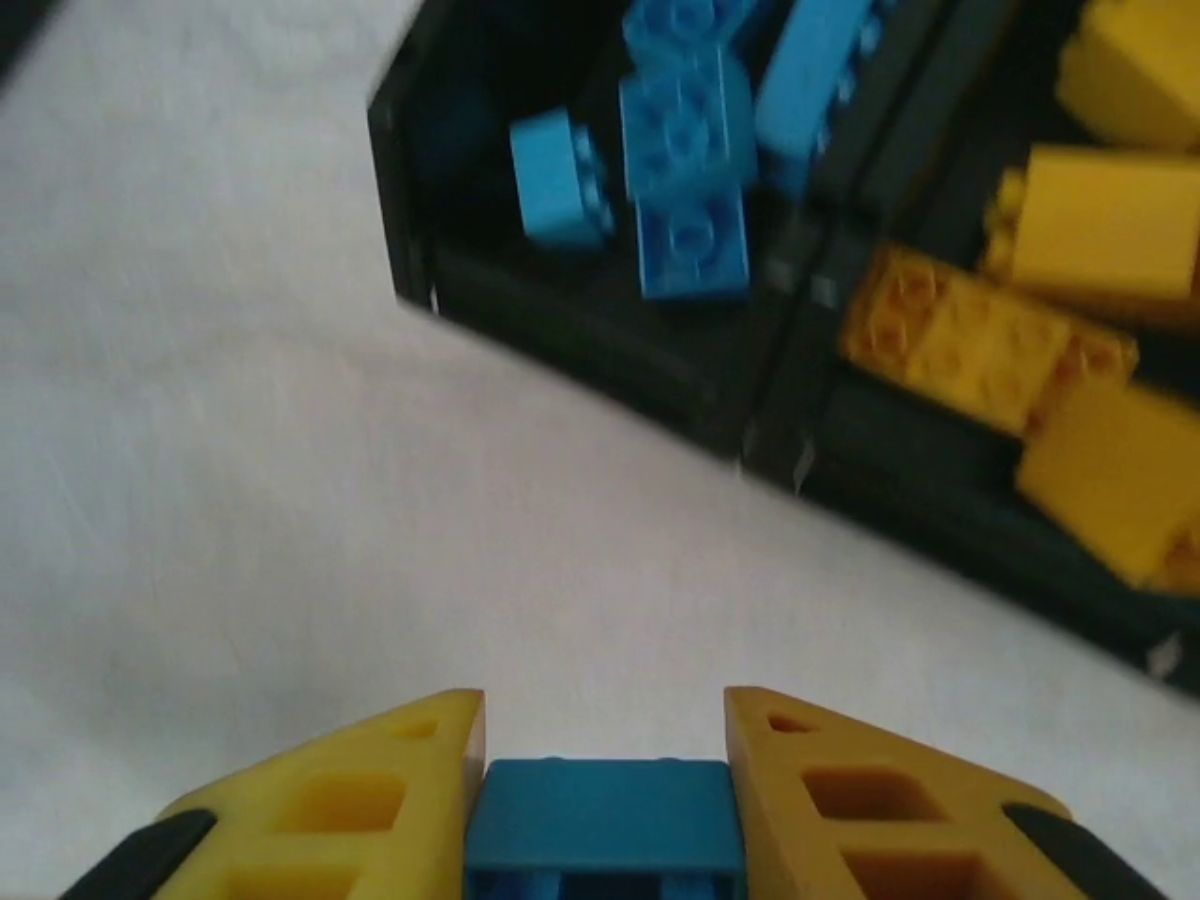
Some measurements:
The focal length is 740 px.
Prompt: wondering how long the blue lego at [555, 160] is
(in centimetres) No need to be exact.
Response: Roughly 4 centimetres

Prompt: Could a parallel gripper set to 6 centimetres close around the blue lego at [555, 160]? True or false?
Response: True

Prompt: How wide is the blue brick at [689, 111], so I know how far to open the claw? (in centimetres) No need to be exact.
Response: Roughly 4 centimetres

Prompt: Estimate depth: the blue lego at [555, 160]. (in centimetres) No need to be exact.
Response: Roughly 22 centimetres

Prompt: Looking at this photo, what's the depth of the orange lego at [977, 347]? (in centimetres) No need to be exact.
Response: Roughly 19 centimetres

